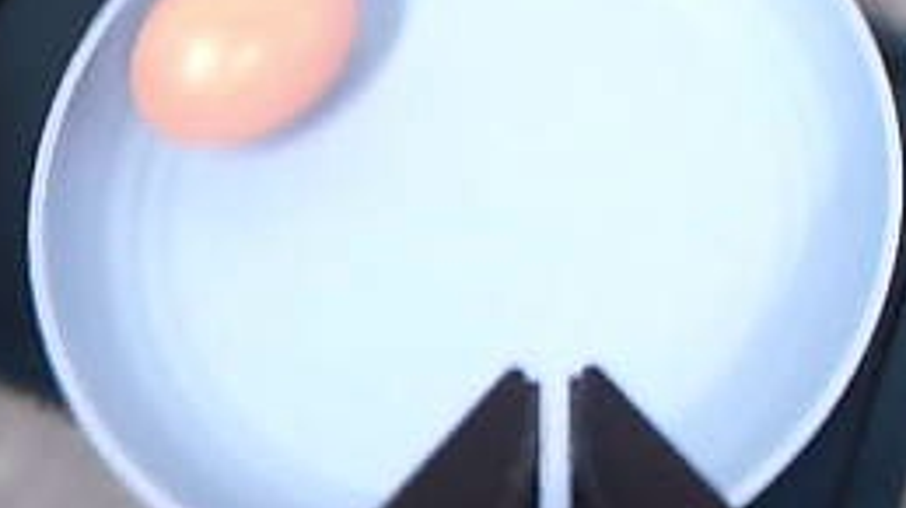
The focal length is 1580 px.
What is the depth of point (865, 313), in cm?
33.6
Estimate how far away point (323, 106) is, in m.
0.398
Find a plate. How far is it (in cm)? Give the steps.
Pixel: (606, 134)
Endpoints: (34, 259), (890, 98)
Size in pixels = √((890 − 34)² + (259 − 98)²) = 871 px
Physical size ≈ 19.8 cm
Distance = focal length × physical size ÷ size in pixels = 1580 × 19.8 ÷ 871 = 35.9 cm
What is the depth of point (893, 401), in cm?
35.9
